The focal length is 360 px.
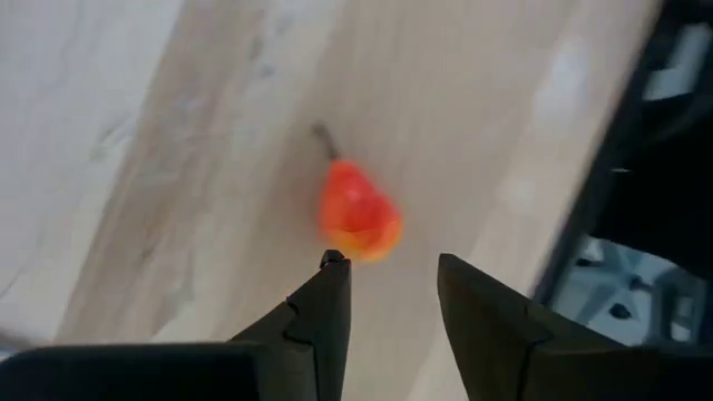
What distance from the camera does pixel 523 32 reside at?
15.2 centimetres

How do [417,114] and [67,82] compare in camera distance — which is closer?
[67,82]

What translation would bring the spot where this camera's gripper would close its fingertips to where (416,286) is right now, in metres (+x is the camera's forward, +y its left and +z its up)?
(0.048, -0.015, -0.017)

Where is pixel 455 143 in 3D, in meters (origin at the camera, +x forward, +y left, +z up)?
(0.151, -0.040, 0.026)

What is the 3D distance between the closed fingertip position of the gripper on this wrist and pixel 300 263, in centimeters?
4.4

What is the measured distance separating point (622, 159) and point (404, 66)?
0.128 metres

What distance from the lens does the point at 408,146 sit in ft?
0.474

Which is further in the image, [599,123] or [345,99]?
[599,123]

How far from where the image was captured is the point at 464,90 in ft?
0.485

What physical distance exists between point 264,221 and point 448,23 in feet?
0.341

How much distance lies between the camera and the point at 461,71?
146mm

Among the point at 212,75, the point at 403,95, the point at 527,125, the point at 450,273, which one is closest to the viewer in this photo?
the point at 450,273

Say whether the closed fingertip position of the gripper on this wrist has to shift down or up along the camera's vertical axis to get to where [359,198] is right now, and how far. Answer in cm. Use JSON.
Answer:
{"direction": "up", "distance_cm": 2.1}

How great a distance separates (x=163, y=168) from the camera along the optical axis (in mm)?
119

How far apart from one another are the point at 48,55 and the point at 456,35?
137 mm

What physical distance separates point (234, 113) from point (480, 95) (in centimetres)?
9.9

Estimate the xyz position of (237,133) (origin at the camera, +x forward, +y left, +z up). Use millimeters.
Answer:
(124, 42, 24)

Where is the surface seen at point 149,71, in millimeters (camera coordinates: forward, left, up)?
(113, 66, 42)

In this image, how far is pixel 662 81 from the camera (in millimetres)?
171

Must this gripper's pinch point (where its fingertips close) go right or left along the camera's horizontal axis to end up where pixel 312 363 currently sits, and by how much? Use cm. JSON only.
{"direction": "left", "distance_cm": 1.8}

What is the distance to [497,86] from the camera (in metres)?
0.152

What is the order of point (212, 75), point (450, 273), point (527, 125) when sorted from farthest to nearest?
1. point (527, 125)
2. point (212, 75)
3. point (450, 273)

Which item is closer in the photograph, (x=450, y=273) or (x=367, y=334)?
(x=450, y=273)

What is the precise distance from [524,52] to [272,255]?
0.134m

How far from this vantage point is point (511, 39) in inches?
5.92

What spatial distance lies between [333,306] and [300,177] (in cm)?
6.9

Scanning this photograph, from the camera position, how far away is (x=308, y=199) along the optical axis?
0.445 ft
